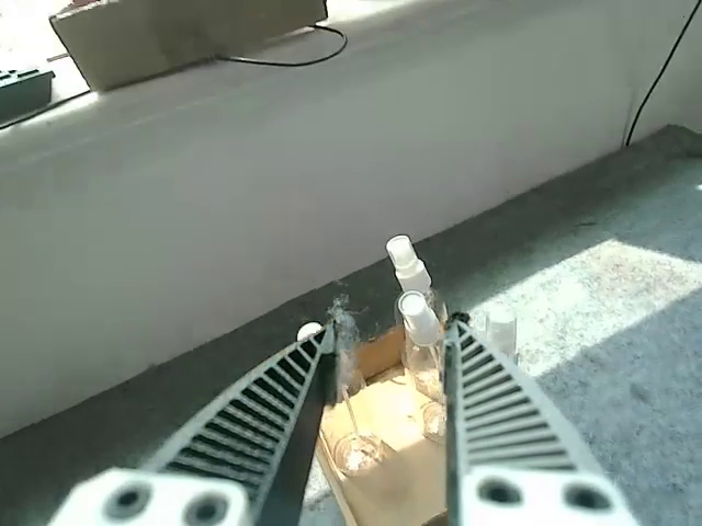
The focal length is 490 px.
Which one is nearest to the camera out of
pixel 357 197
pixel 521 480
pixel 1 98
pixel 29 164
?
pixel 521 480

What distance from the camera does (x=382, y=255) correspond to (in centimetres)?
58.2

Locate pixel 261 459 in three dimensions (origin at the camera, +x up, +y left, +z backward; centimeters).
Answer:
(-3.6, 1.6, -9.0)

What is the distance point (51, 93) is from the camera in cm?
35.0

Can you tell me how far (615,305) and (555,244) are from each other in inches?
4.07

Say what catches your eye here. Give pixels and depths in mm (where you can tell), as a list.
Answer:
- box [378,353]: 444 mm
- bottles [417,330]: 326 mm
- black cable [346,42]
- pale wall [330,164]: 492 mm

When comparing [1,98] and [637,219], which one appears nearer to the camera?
[1,98]

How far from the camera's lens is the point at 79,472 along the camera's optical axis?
1.430 feet

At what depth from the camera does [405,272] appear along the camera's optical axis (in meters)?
0.363

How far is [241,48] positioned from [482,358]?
0.323 metres

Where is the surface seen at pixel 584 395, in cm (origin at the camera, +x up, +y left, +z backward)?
(-10.7, -18.8, -39.9)

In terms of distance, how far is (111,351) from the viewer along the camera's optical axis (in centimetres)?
48.9

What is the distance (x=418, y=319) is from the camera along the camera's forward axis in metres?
0.317

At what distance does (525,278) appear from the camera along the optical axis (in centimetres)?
51.4

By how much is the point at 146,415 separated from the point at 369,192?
0.312 metres

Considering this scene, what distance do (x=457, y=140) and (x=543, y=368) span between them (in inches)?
10.27

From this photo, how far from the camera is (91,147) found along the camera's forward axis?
38.7cm

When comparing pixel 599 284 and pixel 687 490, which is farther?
pixel 599 284
